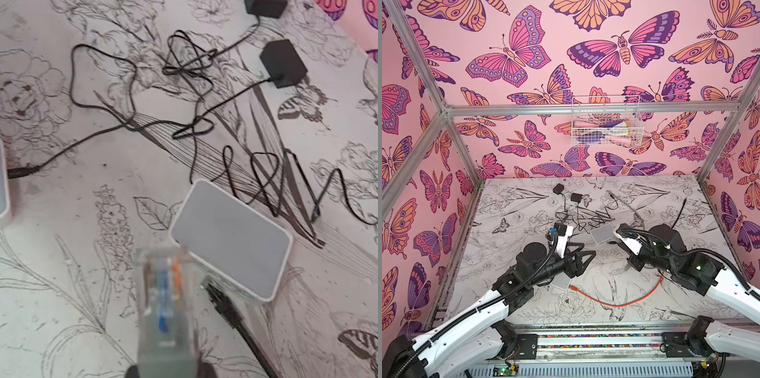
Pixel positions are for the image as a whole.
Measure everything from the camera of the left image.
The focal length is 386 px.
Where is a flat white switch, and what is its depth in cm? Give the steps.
Pixel: (231, 237)
Endpoints: (179, 209), (283, 274)
Span in the image = sqrt((283 - 179)**2 + (274 - 209)**2) = 123 px
Physical span ~ 10.5 cm
Distance from the camera = focal length * physical span / span in the image = 386 * 10.5 / 123 = 33.0 cm
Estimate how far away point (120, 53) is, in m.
0.43
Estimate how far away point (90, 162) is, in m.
0.36
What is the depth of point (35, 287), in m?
0.30
